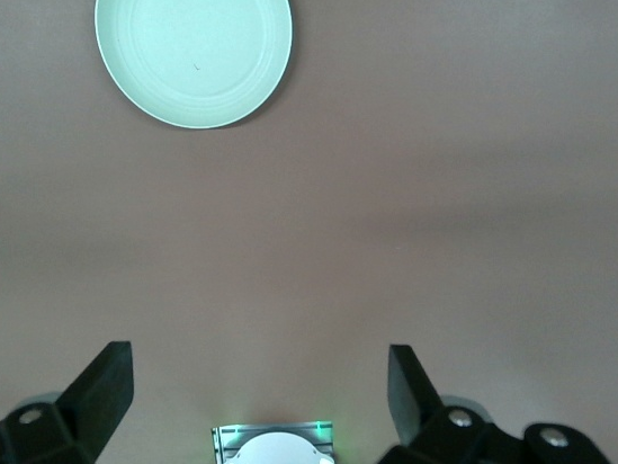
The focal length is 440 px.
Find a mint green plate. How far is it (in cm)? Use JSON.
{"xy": [194, 25], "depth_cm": 51.9}
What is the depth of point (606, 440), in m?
0.73
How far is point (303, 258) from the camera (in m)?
0.61
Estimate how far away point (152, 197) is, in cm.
58.4
